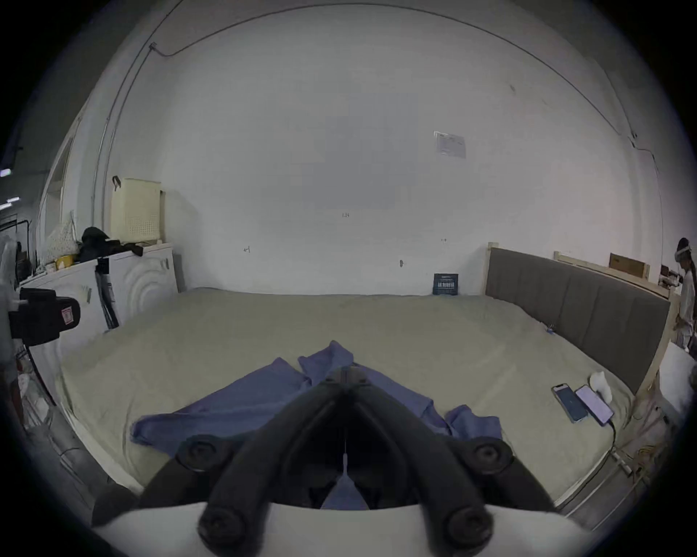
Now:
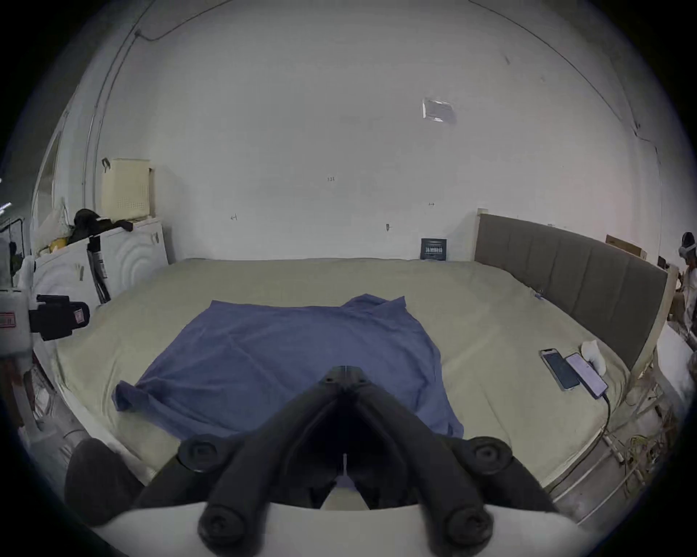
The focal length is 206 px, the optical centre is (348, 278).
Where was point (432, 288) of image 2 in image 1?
[448, 327]
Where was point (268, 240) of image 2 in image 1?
[281, 273]
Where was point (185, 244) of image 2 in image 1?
[195, 273]
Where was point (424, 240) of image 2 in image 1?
[436, 276]
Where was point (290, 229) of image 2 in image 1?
[303, 263]
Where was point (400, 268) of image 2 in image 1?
[415, 305]
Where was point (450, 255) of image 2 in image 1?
[462, 289]
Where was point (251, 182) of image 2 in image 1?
[264, 214]
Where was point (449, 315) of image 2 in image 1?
[467, 356]
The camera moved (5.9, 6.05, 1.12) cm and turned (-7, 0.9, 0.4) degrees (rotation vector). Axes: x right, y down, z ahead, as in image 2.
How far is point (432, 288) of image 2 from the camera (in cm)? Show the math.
In image 1: (448, 327)
Lens distortion: too large to triangulate
Depth ≈ 73.8 cm
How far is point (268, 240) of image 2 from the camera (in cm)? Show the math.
In image 1: (281, 273)
Lens distortion: small
Without the rotation = (281, 273) rotated by (7, -0.9, -0.4) degrees = (277, 248)
Disparity in x = 277 - 268 = 9 px, too small to triangulate
Depth ≈ 121.0 cm
